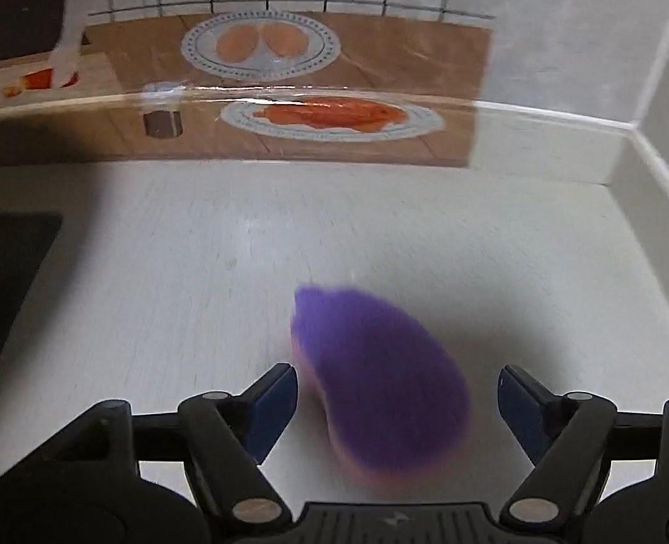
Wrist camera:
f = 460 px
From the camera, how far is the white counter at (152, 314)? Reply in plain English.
The white counter at (152, 314) appears at a camera distance of 26.3 centimeters.

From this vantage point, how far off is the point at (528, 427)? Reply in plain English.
The depth of the point at (528, 427) is 10.1 centimeters.

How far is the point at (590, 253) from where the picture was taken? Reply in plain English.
In this image, the depth of the point at (590, 253) is roughly 30.9 centimeters.

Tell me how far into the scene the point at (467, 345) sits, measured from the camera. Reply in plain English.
The point at (467, 345) lies at roughly 25.4 centimeters from the camera.

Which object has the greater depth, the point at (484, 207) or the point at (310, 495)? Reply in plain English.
Between the point at (484, 207) and the point at (310, 495), the more distant from the lens is the point at (484, 207).

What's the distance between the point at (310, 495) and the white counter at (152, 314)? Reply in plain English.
As the crow flies, the point at (310, 495) to the white counter at (152, 314) is 14.0 centimeters.

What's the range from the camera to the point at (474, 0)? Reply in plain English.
The distance from the camera to the point at (474, 0) is 28.3 centimeters.

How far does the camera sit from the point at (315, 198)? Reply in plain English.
The camera is separated from the point at (315, 198) by 33.9 centimeters.

